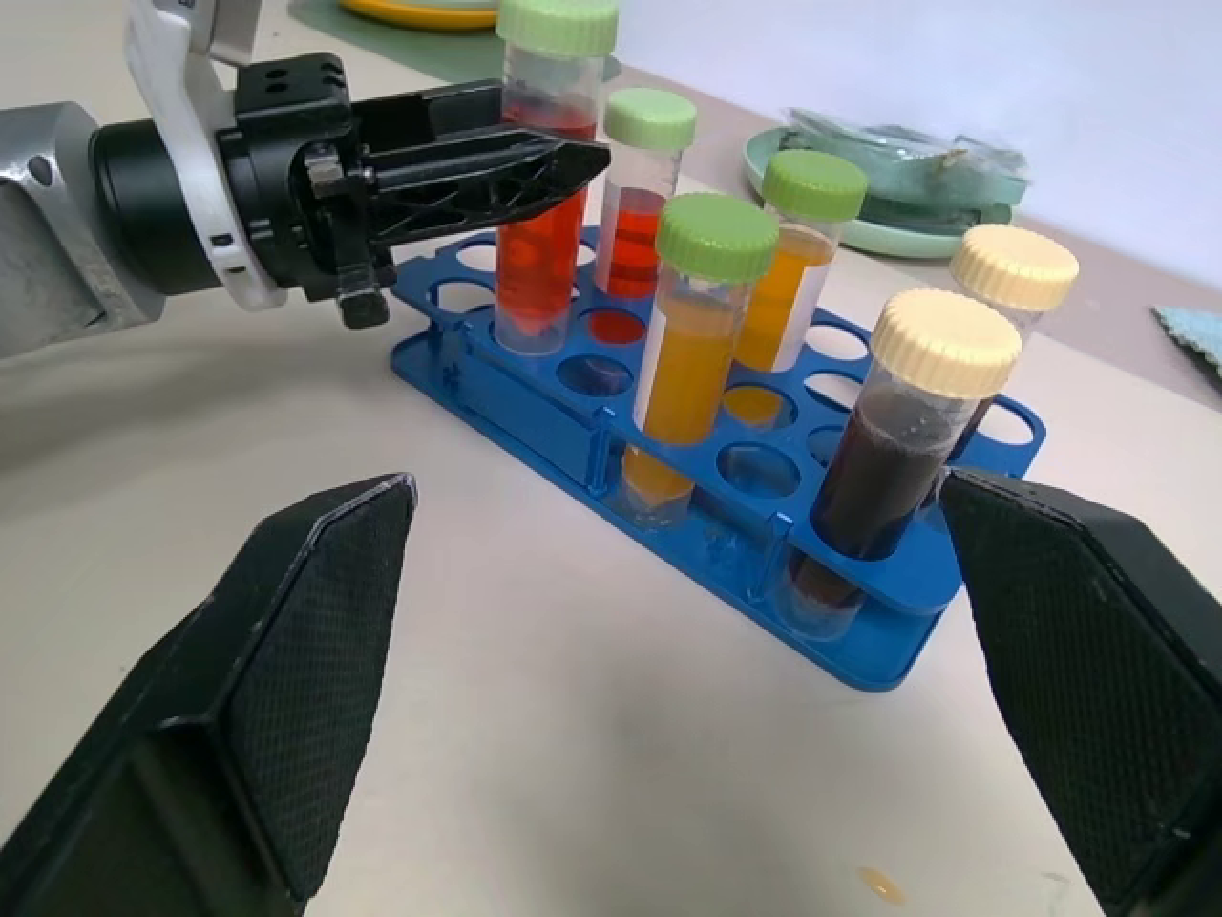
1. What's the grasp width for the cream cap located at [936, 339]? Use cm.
3.3
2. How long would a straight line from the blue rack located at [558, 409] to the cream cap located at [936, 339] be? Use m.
0.139
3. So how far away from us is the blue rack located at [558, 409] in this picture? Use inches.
11.0
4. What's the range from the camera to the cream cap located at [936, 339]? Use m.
0.181
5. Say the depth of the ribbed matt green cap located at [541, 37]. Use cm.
21.6
